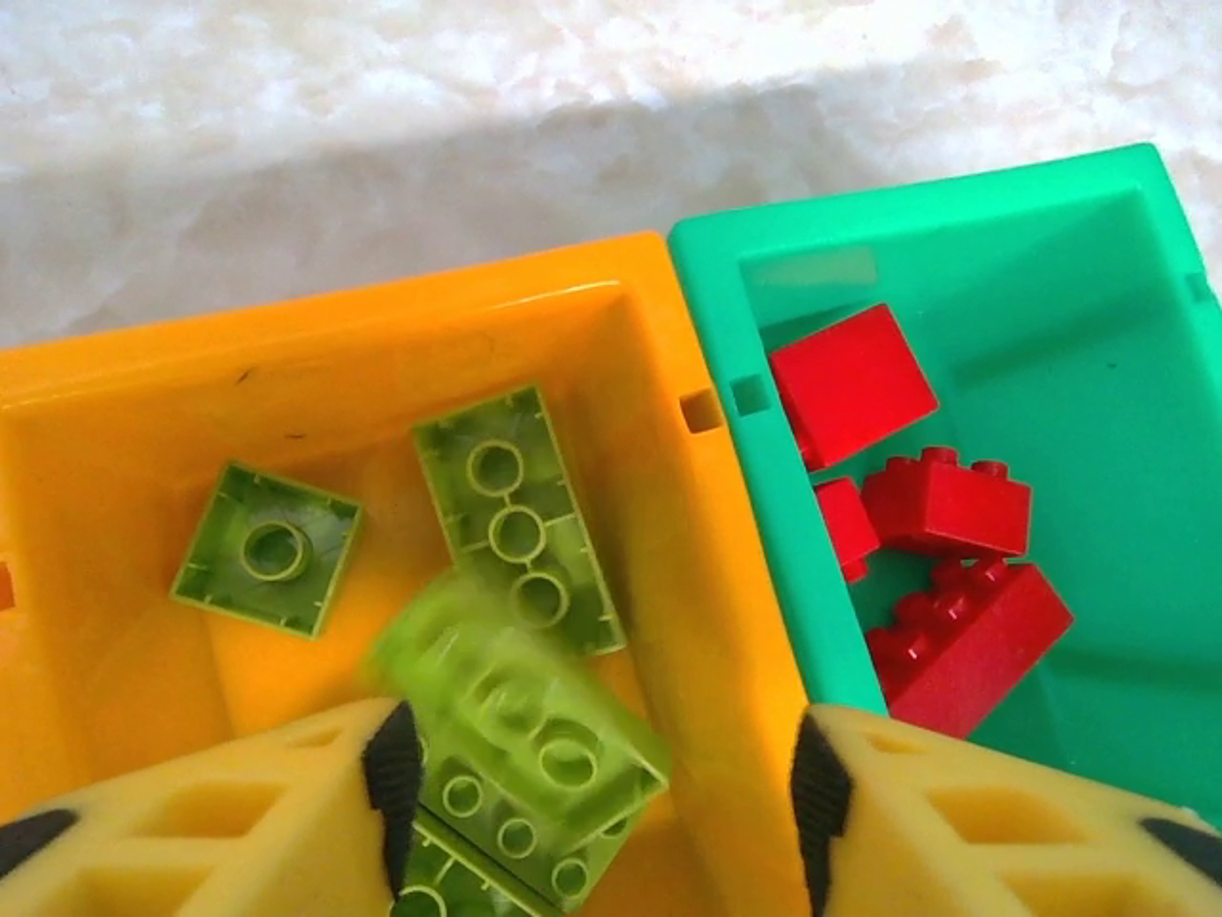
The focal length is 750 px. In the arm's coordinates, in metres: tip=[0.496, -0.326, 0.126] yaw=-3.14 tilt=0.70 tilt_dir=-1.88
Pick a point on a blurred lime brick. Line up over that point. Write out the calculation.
Blurred lime brick: at (518, 717)
Going straight down, the gripper lands at: (518, 689)
Gap right in the picture ≈ 0.001 m
Gap up in the picture ≈ -0.006 m
Picture right, in the arm's axes = (cos(yaw), sin(yaw)) = (cos(-3.14), sin(-3.14)) = (-1.000, -0.002)
Picture up, in the arm's axes = (-sin(yaw), cos(yaw)) = (0.002, -1.000)
Move = gap right × picture right + gap up × picture up = 0.001 × (-1.000, -0.002) + (-0.006) × (0.002, -1.000) = (-0.001, 0.006) m
Target = tip + move = (0.496, -0.326) + (-0.001, 0.006) = (0.495, -0.320) m
Length of the move = √((-0.001)² + 0.006²) = 0.006 m
Lined up before the move (within 0.02 m)? 0.006 < 0.02, so yes
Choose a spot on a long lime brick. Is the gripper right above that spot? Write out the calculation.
Long lime brick: at (520, 526)
Going straight down, the gripper lands at: (518, 689)
Gap right in the picture ≈ 0.001 m
Gap up in the picture ≈ 0.037 m
Picture right, in the arm's axes = (cos(yaw), sin(yaw)) = (cos(-3.14), sin(-3.14)) = (-1.000, -0.002)
Picture up, in the arm's axes = (-sin(yaw), cos(yaw)) = (0.002, -1.000)
Move = gap right × picture right + gap up × picture up = 0.001 × (-1.000, -0.002) + 0.037 × (0.002, -1.000) = (-0.001, -0.037) m
Target = tip + move = (0.496, -0.326) + (-0.001, -0.037) = (0.495, -0.363) m
Length of the move = √((-0.001)² + (-0.037)²) = 0.037 m
Lined up (within 0.02 m)? 0.037 ≥ 0.02, so no
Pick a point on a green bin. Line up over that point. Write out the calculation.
Green bin: at (917, 191)
Going straight down, the gripper lands at: (518, 689)
Gap right in the picture ≈ 0.071 m
Gap up in the picture ≈ 0.101 m
Picture right, in the arm's axes = (cos(yaw), sin(yaw)) = (cos(-3.14), sin(-3.14)) = (-1.000, -0.002)
Picture up, in the arm's axes = (-sin(yaw), cos(yaw)) = (0.002, -1.000)
Move = gap right × picture right + gap up × picture up = 0.071 × (-1.000, -0.002) + 0.101 × (0.002, -1.000) = (-0.071, -0.101) m
Target = tip + move = (0.496, -0.326) + (-0.071, -0.101) = (0.425, -0.427) m
Length of the move = √((-0.071)² + (-0.101)²) = 0.123 m
Lined up before the move (within 0.02 m)? 0.123 ≥ 0.02, so no
